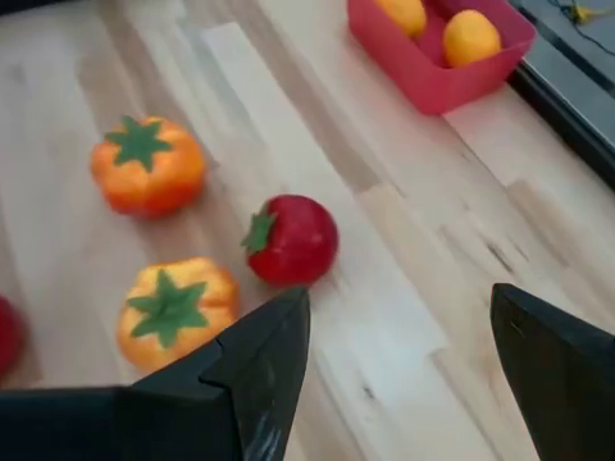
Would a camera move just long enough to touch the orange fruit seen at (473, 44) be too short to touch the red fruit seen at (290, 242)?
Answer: no
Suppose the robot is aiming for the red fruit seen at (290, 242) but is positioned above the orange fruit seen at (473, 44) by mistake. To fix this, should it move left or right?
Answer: left
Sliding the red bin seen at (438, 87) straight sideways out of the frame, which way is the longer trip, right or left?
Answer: left
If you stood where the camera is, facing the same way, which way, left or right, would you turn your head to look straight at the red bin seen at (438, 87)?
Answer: right
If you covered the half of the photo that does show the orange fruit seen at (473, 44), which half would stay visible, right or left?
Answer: left
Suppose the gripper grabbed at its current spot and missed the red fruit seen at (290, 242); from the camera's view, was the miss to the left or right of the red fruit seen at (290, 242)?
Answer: right
